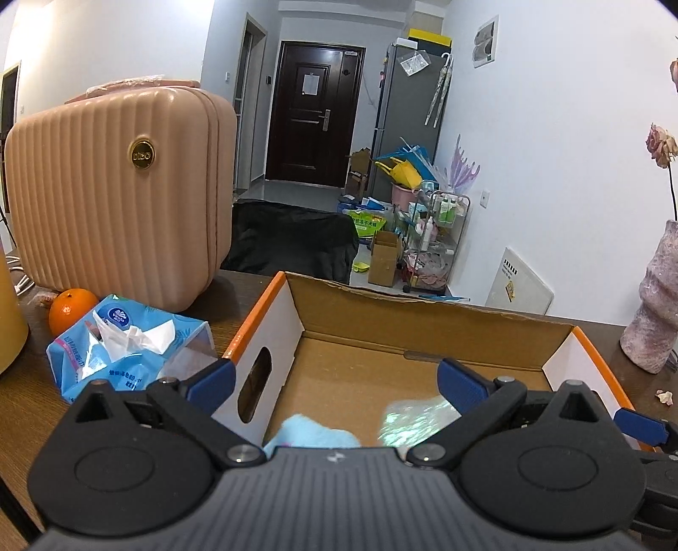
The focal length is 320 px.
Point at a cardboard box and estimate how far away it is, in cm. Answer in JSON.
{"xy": [384, 243], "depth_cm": 205.5}
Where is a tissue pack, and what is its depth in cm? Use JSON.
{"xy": [128, 343], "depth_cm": 18.3}
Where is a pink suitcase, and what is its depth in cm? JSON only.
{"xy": [121, 176], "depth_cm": 22.2}
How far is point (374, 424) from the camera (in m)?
0.24
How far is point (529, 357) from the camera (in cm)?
30.1
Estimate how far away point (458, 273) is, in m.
1.83
